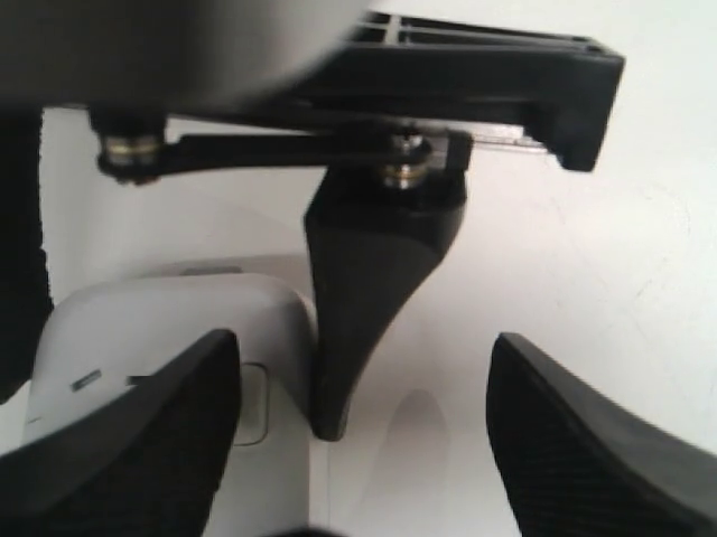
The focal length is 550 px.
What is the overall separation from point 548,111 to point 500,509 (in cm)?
10.4

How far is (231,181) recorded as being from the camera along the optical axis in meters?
0.18

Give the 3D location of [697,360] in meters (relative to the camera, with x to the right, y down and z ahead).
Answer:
(0.092, 0.031, 0.151)

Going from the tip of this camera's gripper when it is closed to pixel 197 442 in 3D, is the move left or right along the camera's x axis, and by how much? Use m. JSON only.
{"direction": "left", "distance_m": 0.029}

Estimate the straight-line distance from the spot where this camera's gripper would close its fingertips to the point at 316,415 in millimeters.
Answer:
16

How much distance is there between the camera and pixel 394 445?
0.496 ft

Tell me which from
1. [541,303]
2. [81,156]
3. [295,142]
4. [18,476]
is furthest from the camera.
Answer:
[81,156]

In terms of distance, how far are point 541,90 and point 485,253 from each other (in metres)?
0.08

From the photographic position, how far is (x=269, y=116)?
96 millimetres

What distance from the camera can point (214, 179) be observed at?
182mm

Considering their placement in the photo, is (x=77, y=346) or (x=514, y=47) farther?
(x=77, y=346)

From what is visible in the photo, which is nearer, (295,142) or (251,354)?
(295,142)

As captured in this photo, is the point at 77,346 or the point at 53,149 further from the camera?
the point at 53,149

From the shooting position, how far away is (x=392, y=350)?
0.16 metres

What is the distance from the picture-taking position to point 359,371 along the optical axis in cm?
11.5

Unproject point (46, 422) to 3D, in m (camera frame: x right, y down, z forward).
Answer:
(-0.075, 0.043, 0.136)

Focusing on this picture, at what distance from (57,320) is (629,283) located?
15.6cm

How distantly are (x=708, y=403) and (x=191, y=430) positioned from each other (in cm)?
13.3

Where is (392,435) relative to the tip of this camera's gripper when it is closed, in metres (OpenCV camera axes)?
(0.008, 0.018, 0.032)

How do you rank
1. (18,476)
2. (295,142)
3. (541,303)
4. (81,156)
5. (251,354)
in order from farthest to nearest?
(81,156) > (541,303) > (251,354) > (295,142) > (18,476)

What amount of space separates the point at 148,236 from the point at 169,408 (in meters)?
0.11

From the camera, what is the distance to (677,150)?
17.0 cm

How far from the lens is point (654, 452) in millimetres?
71

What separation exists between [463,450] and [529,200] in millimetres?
76

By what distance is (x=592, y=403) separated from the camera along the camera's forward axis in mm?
87

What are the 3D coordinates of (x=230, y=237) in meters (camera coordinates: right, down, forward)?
(-0.040, -0.003, 0.175)

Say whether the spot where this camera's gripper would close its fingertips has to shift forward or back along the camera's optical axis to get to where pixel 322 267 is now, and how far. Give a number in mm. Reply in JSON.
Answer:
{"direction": "back", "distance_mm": 27}
